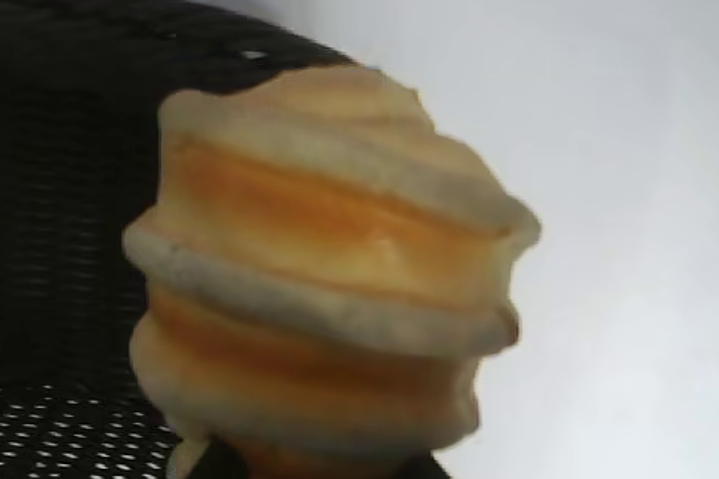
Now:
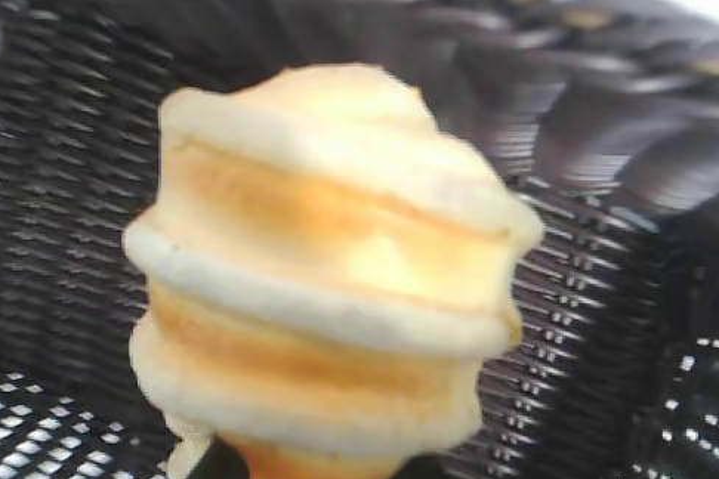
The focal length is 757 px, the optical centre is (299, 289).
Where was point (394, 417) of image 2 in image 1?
moved
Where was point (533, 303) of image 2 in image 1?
hidden
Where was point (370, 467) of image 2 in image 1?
moved
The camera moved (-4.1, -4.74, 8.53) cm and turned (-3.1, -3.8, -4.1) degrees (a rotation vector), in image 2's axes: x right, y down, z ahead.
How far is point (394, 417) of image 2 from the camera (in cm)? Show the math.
Same point in image 1: it moved, so can't triangulate
Estimated depth ≈ 8.8 cm
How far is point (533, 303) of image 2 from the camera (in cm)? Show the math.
Same point in image 1: hidden, so can't triangulate
Estimated depth ≈ 22.5 cm
